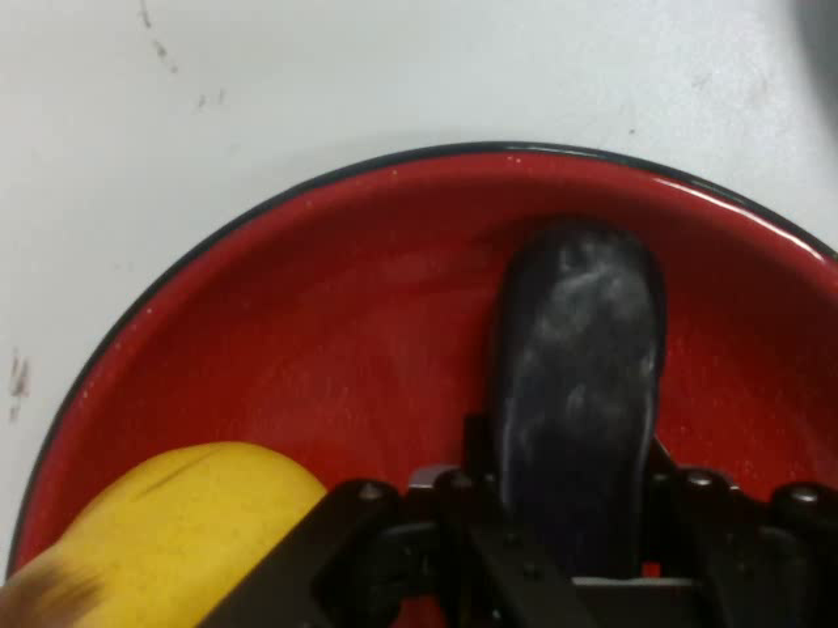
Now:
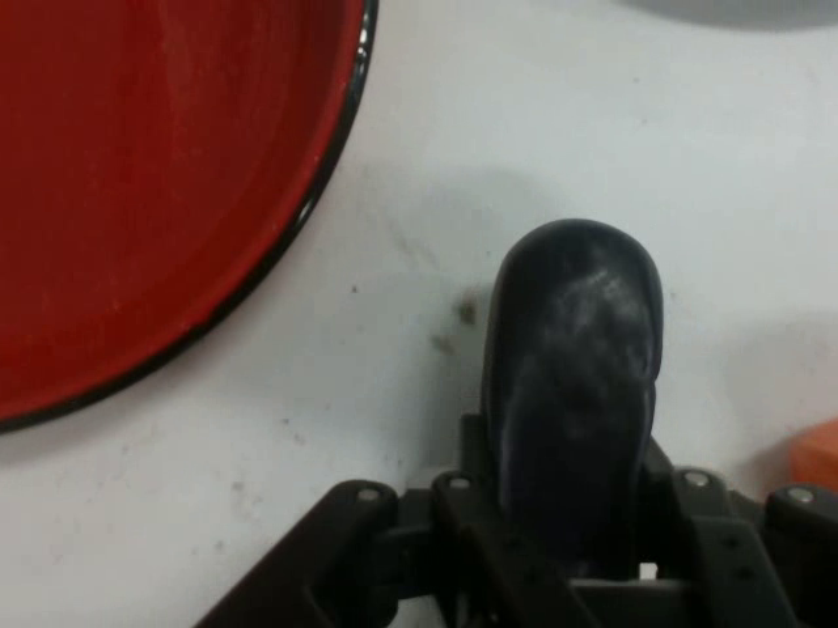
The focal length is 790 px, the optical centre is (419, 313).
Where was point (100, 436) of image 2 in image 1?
out of view
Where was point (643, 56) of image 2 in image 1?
out of view
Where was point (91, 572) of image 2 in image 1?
out of view
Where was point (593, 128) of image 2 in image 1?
out of view
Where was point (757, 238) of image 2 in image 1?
out of view
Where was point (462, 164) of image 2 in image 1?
out of view
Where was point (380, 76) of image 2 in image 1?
out of view
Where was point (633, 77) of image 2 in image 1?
out of view
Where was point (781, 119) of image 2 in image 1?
out of view
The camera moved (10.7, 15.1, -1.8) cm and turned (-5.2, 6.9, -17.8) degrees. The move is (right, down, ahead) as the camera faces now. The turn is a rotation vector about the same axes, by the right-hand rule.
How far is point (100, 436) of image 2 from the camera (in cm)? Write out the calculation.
In image 1: out of view, so can't triangulate
Depth by eye ≈ 23.3 cm
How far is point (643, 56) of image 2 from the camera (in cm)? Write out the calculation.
In image 1: out of view, so can't triangulate
Depth by eye ≈ 23.2 cm
